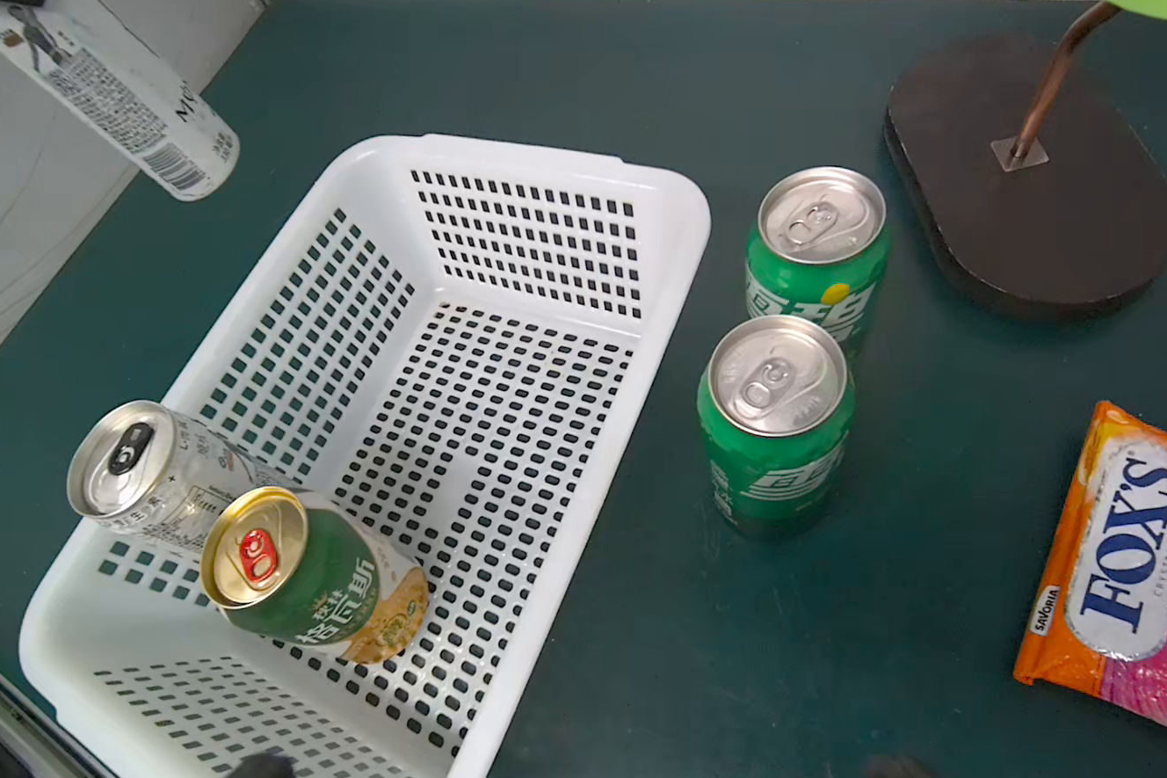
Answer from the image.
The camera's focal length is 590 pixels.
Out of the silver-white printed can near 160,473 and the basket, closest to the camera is the silver-white printed can.
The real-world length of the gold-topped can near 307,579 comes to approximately 4.8 inches.
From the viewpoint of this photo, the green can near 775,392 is 9.9 inches away.
